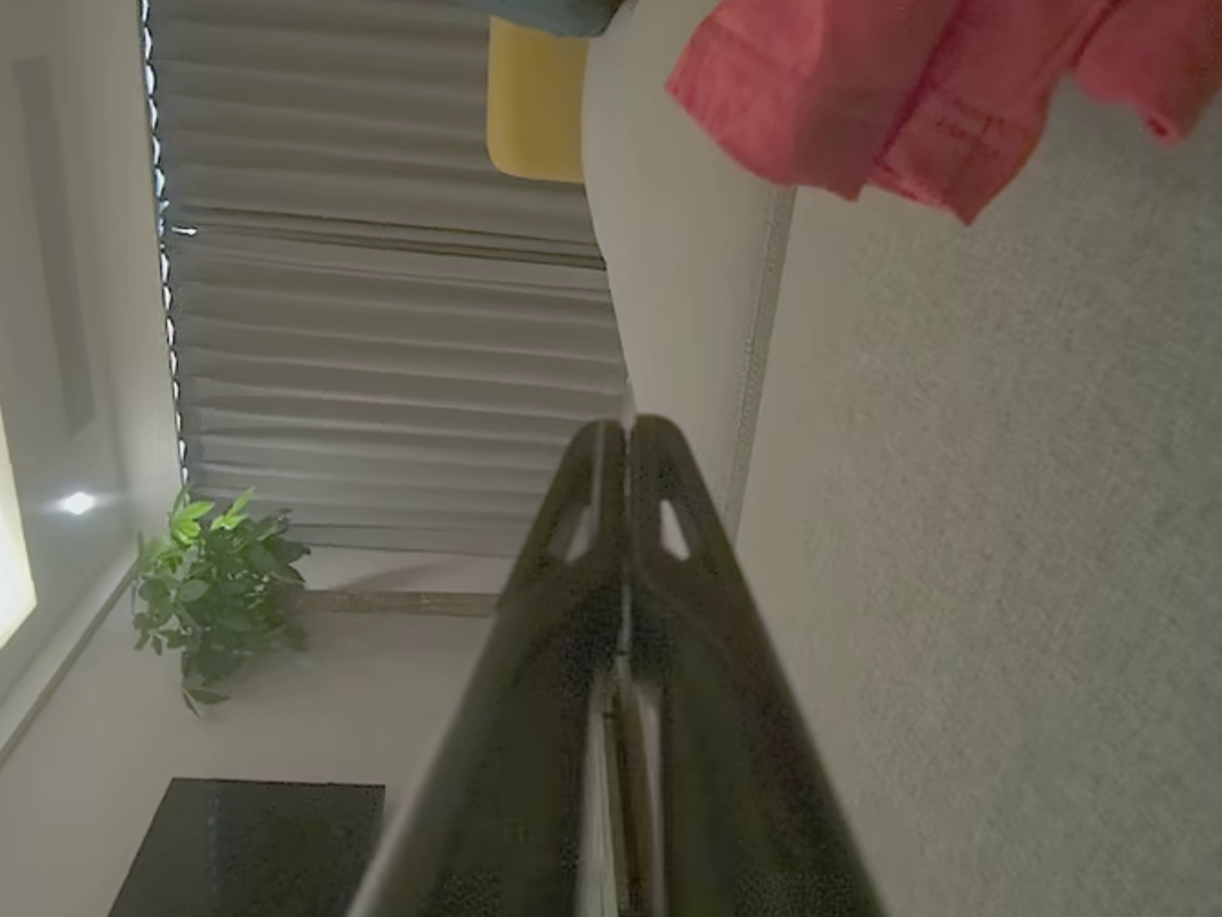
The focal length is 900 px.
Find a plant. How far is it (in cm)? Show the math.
Location: (219, 579)
Endpoints: (136, 642), (285, 537)
Span in the image = sqrt((285 - 136)^2 + (642 - 537)^2) = 182 px
Physical span ≈ 71.2 cm
Depth = focal length * physical span / span in the image = 900 * 71.2 / 182 = 352.1 cm
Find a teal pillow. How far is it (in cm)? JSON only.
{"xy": [557, 0], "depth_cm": 179.4}
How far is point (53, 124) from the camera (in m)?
3.46
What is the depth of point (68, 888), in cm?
269.5
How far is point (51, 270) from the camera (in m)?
3.54
